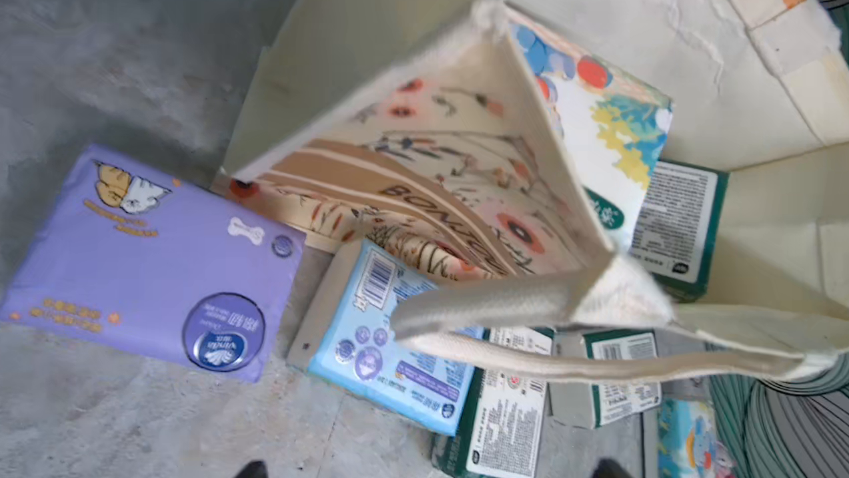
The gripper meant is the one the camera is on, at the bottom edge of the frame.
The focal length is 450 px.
Before grasping the purple pack @ 151,260, should you move the gripper right? (yes/no)
=> No.
How far past the fingertips, in the pointing direction, is the purple pack @ 151,260?
=> 15.8 cm.
